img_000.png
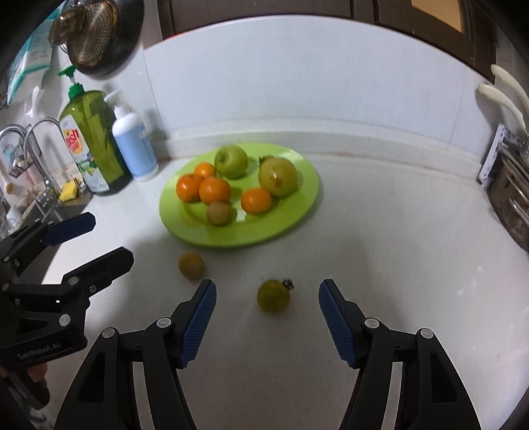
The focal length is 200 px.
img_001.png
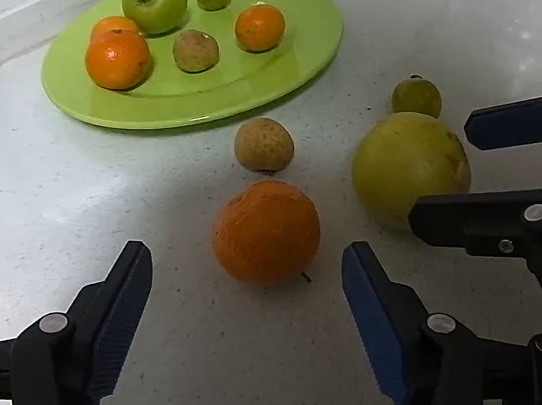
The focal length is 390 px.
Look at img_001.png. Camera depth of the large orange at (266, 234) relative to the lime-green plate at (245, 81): closer.
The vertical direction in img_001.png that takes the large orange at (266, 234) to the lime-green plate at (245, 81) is up.
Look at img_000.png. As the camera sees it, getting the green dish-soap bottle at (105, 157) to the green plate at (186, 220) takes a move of 19.9cm to the right, 12.0cm down and 3.4cm back.
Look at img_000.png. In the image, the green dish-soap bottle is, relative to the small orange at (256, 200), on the left.
